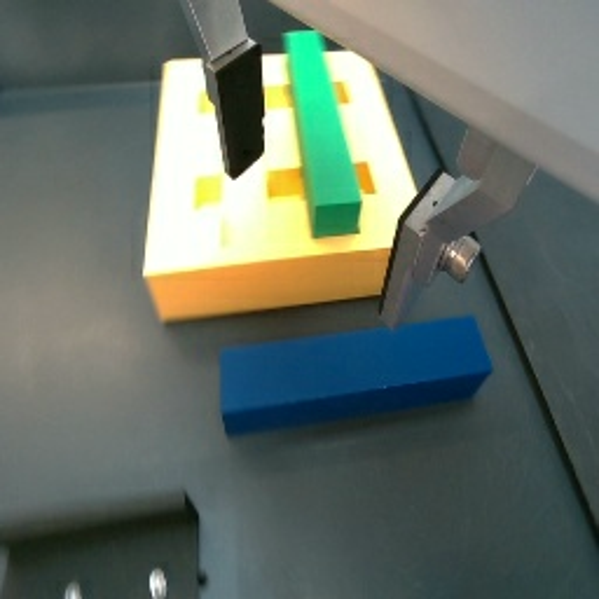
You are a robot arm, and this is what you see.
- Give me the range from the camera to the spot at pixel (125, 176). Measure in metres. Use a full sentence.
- From where the picture was taken, the spot at pixel (125, 176) is about 0.398 metres away.
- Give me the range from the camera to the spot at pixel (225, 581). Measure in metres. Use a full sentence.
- From where the picture was taken, the spot at pixel (225, 581) is about 0.234 metres away.
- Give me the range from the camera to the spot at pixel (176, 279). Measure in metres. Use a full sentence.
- From where the picture was taken, the spot at pixel (176, 279) is about 0.283 metres away.
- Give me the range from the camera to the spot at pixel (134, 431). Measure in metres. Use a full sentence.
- From where the picture was taken, the spot at pixel (134, 431) is about 0.275 metres away.
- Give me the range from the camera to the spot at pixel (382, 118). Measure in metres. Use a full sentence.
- From where the picture was taken, the spot at pixel (382, 118) is about 0.367 metres away.
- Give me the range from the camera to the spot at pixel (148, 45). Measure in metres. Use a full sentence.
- From where the picture was taken, the spot at pixel (148, 45) is about 0.457 metres away.
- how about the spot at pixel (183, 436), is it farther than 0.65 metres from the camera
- nope
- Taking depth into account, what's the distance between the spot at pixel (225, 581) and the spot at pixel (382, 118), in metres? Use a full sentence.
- A string stretched from the spot at pixel (225, 581) to the spot at pixel (382, 118) would measure 0.333 metres.
